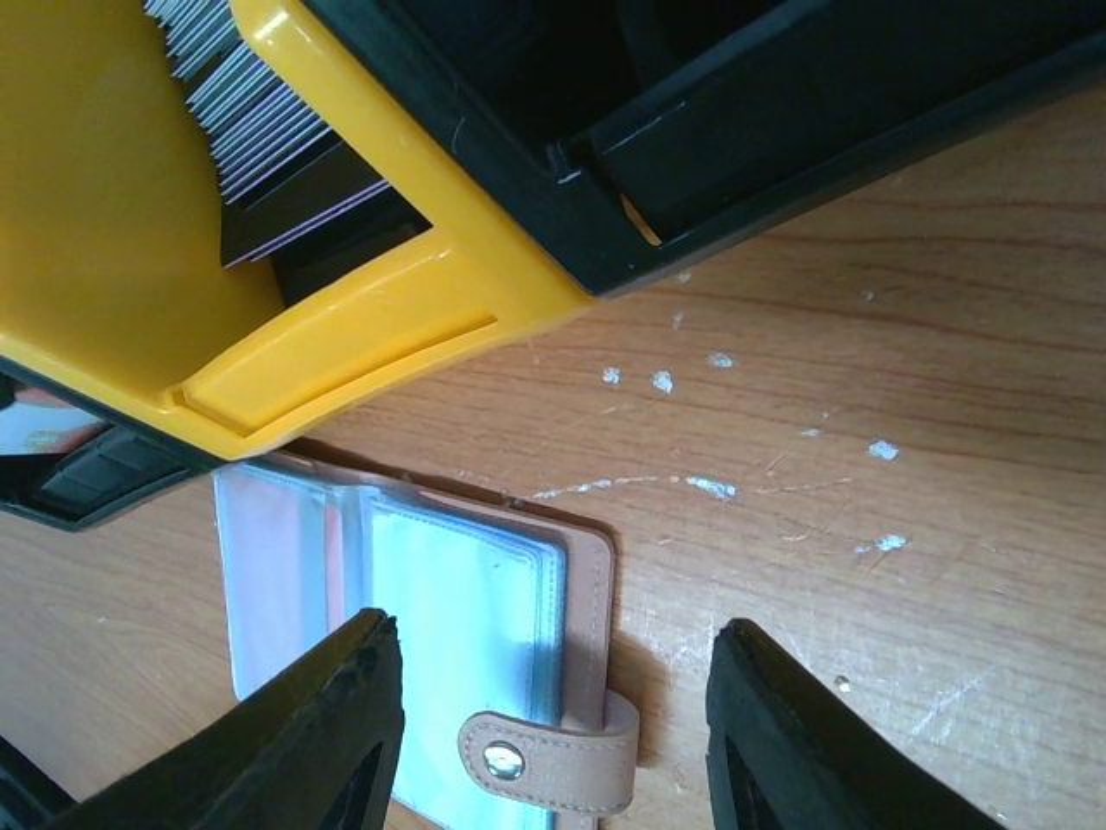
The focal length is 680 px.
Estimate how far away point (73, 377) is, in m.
0.150
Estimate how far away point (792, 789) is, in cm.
6.3
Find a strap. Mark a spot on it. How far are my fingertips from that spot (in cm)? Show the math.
Where the fingertips would meet: at (562, 642), depth: about 9.6 cm
Strap: at (578, 773), depth: about 15.1 cm
Ahead = object depth - fingertip depth = 15.1 - 9.6 = 5.5 cm
Right of the fingertips: about 0.4 cm
Down from the fingertips: about 4.9 cm
Total distance = sqrt(ahead^2 + right^2 + down^2) = sqrt(5.5^2 + 0.4^2 + 4.9^2) = 7.4 cm
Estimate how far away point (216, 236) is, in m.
0.179
